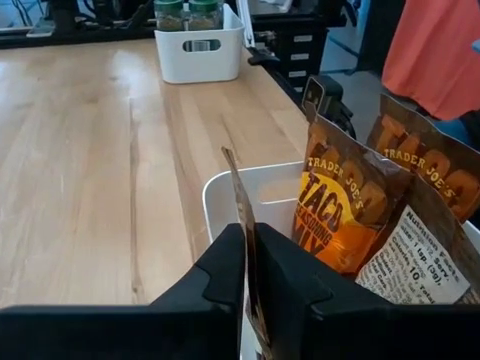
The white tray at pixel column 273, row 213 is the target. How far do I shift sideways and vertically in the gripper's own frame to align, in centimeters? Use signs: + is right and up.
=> +3.4, -4.5
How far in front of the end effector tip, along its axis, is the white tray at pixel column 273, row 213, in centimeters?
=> 11.7
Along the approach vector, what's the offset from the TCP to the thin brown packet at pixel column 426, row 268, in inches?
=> 0.8
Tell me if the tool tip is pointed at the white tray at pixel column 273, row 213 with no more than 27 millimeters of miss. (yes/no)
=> no
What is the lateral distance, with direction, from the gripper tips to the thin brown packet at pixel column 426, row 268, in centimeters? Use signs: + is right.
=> +8.1
